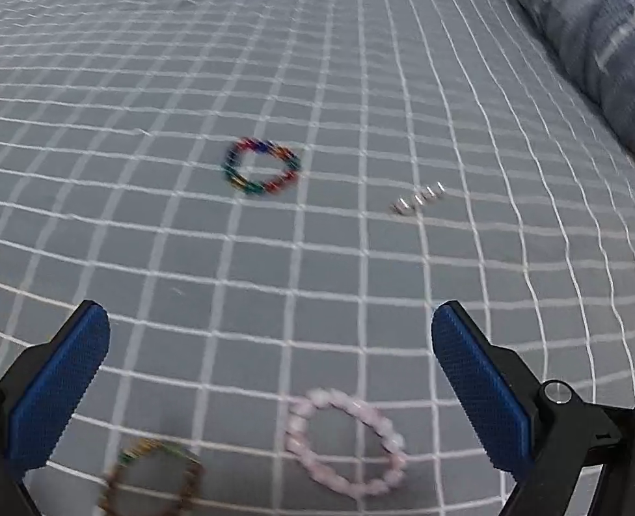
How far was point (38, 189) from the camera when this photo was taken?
283 millimetres

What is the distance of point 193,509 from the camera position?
0.621 feet

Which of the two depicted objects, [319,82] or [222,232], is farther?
[319,82]

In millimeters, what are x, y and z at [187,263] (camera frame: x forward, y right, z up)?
(273, -91, -6)

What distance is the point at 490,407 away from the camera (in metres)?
0.081

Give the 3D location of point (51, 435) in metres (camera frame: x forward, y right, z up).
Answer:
(0.067, -0.055, -0.041)

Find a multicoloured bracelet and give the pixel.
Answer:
[263,167]

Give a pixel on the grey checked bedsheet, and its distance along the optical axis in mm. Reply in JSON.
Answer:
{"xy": [330, 32], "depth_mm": 506}

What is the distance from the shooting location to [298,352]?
10.06 inches

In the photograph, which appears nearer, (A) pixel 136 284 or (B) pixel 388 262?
(A) pixel 136 284

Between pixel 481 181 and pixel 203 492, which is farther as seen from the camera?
pixel 481 181

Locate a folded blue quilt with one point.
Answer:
(622, 32)

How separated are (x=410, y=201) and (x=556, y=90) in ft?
1.369

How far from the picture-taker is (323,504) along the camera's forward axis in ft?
0.664

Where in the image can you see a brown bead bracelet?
(151, 485)

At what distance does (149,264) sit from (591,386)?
0.355 meters

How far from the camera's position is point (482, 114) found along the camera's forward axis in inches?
16.91

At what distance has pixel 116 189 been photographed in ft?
0.973

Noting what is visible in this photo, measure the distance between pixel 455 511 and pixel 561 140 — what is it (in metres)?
0.432

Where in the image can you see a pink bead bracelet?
[346, 442]

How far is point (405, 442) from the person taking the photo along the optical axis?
23.2 centimetres

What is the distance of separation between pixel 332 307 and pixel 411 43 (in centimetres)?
44.1
